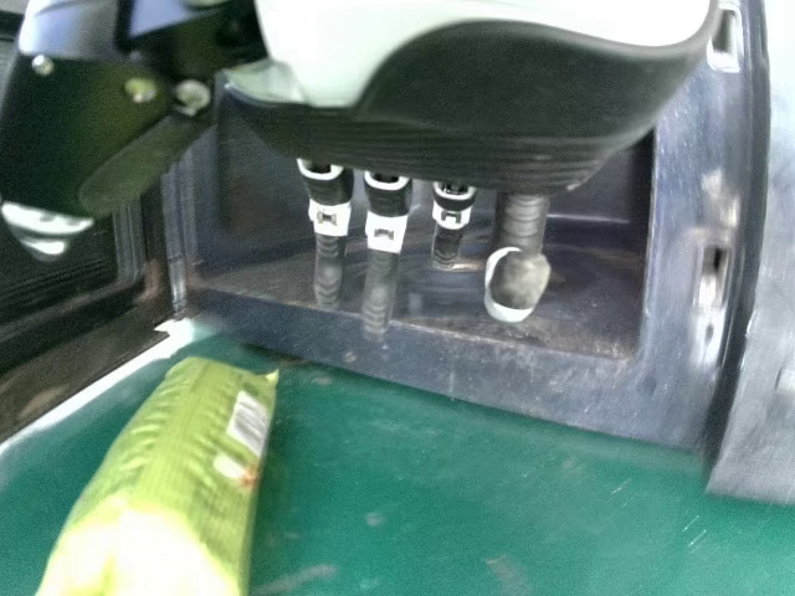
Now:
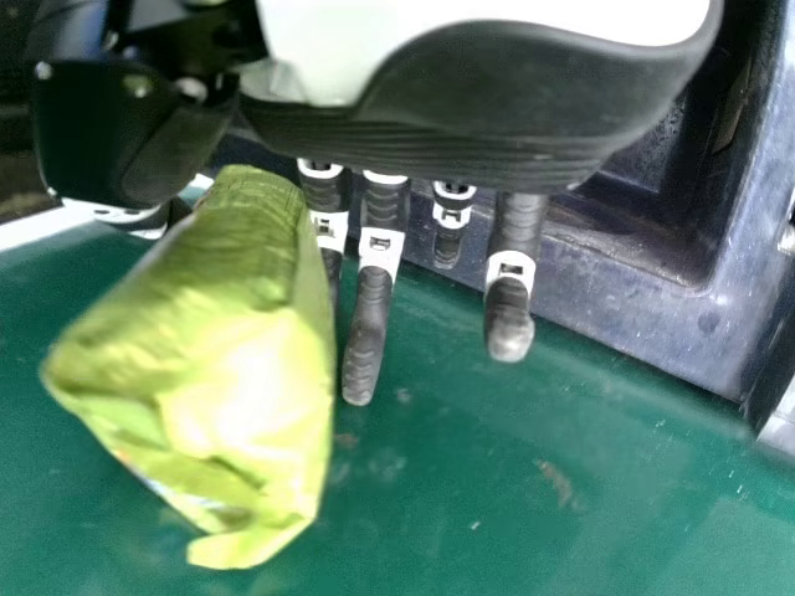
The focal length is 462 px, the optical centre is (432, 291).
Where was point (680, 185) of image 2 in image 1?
[638, 229]
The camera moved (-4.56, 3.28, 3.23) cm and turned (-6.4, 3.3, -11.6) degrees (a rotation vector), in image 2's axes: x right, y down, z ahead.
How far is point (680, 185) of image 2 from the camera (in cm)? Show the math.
Same point in image 1: (638, 229)
Lens distortion: too large to triangulate
Depth ≈ 40.6 cm
